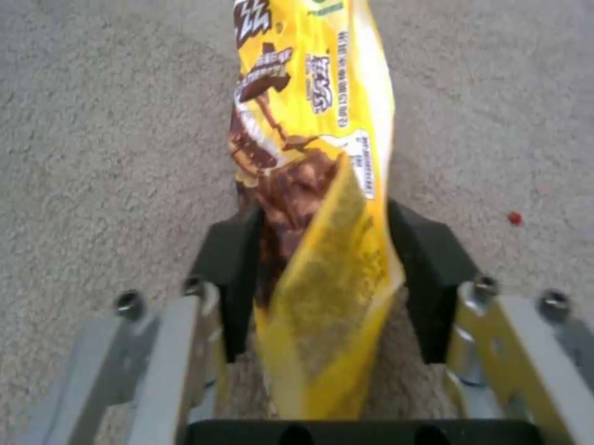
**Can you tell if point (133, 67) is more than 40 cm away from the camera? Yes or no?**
No

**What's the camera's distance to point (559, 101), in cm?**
Approximately 18.7 cm

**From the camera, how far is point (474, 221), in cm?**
Approximately 15.8 cm

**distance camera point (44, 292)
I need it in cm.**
Approximately 13.2 cm

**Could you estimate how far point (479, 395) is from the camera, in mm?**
Approximately 83 mm

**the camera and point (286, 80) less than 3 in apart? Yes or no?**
No

